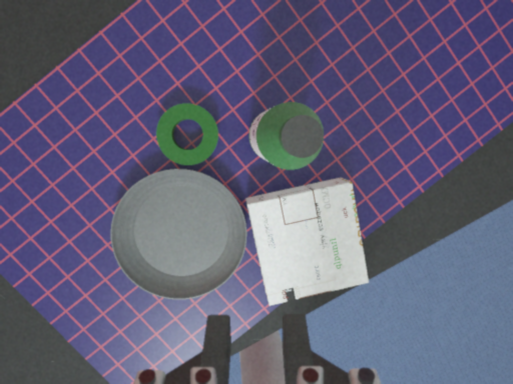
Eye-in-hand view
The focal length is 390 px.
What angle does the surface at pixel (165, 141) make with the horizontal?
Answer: ~0 deg.
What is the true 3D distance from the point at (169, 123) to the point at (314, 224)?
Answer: ~7.1 in.
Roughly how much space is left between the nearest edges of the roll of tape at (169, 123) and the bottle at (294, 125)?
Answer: ~1.3 in.
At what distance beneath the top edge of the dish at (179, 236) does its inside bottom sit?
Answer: ~0.7 in.
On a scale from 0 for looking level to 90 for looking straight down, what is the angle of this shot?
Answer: ~80 deg.
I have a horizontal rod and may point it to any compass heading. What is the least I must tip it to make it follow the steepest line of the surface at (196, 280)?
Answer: ~38 deg.
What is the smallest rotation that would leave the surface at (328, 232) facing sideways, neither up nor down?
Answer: ~90 deg.
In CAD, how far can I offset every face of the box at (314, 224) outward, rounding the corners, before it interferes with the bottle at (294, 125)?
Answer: ~1.3 in.
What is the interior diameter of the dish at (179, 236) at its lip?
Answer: ~5.5 in.
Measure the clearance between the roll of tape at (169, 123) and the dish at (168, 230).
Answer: ~0.2 in.
